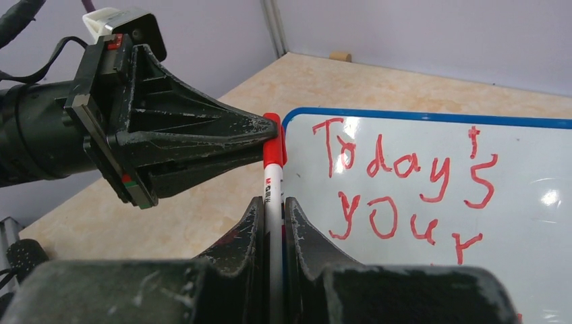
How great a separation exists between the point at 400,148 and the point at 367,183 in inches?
1.39

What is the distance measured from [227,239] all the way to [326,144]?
0.162 meters

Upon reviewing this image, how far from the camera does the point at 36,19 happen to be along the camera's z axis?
18.55 inches

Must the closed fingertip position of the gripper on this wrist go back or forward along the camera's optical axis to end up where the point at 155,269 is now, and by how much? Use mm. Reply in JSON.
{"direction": "back", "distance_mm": 116}

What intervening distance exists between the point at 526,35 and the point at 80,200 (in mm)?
791

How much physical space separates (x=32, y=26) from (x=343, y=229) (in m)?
0.588

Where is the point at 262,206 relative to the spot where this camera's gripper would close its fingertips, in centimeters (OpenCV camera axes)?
(-0.6, -0.3, -2.7)

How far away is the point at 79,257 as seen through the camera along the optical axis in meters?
0.429

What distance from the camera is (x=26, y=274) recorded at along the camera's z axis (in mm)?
381

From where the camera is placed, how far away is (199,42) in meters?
0.676

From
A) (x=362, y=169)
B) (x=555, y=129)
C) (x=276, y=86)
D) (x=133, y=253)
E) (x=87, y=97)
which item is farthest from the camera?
(x=276, y=86)

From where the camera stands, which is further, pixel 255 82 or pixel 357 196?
pixel 255 82

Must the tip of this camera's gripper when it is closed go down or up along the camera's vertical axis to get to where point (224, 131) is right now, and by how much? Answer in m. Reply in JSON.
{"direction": "up", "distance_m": 0.039}

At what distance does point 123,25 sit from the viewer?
21.2 centimetres

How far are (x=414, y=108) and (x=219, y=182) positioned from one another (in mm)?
350

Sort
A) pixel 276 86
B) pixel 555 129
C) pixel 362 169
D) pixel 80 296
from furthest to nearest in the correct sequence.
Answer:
1. pixel 276 86
2. pixel 362 169
3. pixel 555 129
4. pixel 80 296

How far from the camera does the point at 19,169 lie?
164 mm

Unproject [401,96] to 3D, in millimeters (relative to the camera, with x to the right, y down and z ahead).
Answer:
(210, -121, 528)

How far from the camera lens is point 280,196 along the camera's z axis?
138 millimetres

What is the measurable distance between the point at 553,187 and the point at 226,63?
0.704 m

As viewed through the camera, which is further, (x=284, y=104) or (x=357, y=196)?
(x=284, y=104)

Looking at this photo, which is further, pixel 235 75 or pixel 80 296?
pixel 235 75

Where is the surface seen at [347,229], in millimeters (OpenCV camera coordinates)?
(49, 52, 232)

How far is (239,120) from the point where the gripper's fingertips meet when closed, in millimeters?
58

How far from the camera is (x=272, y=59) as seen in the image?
33.02 inches

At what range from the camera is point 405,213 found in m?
0.211

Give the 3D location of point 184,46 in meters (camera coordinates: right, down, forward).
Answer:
(-0.229, -0.264, 0.652)
